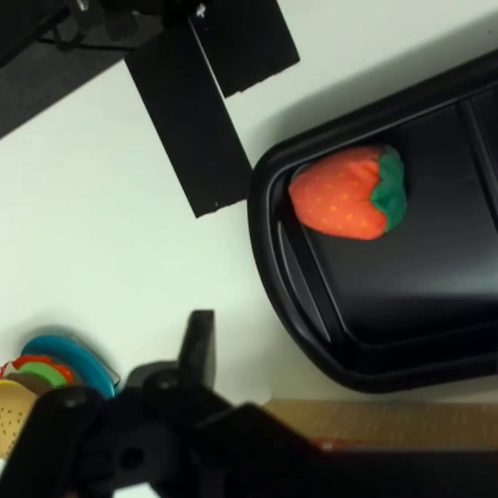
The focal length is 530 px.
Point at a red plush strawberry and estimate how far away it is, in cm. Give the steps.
Pixel: (348, 193)
Edges: (290, 198), (405, 189)
Span in pixels = sqrt((405 - 290)**2 + (198 - 189)**2) = 115 px
True span ~ 5.6 cm
Distance = focal length * true span / span in pixels = 530 * 5.6 / 115 = 25.8 cm
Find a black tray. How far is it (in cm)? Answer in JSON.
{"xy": [423, 280], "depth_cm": 29.9}
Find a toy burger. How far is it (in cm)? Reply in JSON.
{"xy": [7, 417], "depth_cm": 38.2}
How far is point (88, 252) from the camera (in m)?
0.386
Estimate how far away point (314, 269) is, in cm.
31.3
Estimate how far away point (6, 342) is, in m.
0.454
